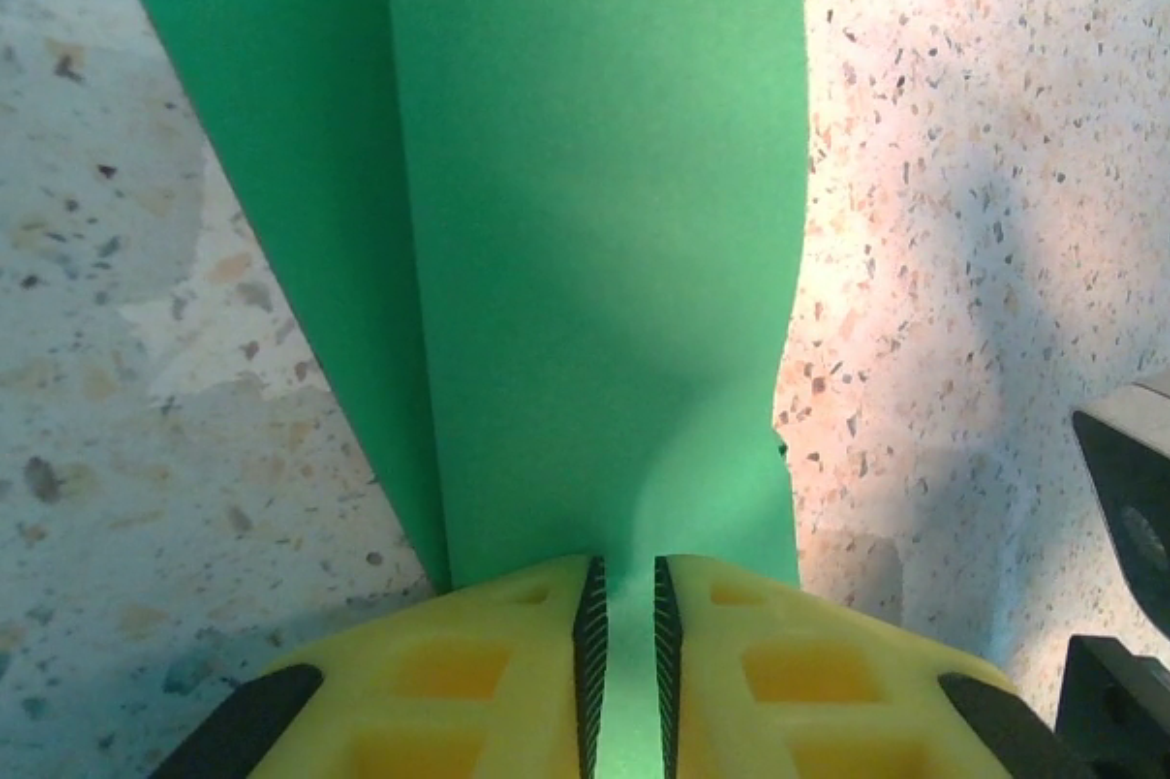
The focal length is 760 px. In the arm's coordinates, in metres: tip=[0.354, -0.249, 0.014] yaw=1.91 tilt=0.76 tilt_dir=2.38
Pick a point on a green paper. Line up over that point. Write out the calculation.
Green paper: at (599, 4)
Where the gripper would land: (611, 579)
Offset right in the image: about -0.003 m
Offset up in the image: about 0.068 m
Image right, in the arm's axes = (cos(yaw), sin(yaw)) = (cos(1.91), sin(1.91)) = (-0.333, 0.943)
Image up, in the arm's axes = (-sin(yaw), cos(yaw)) = (-0.943, -0.333)
Move = offset right * image right + offset up * image up = -0.003 * (-0.333, 0.943) + 0.068 * (-0.943, -0.333) = (-0.063, -0.025) m
Target = tip + move = (0.354, -0.249) + (-0.063, -0.025) = (0.291, -0.274) m
Distance to move = sqrt((-0.063)^2 + (-0.025)^2) = 0.068 m
Already lined up (within 0.02 m)? 0.068 >= 0.02, so no
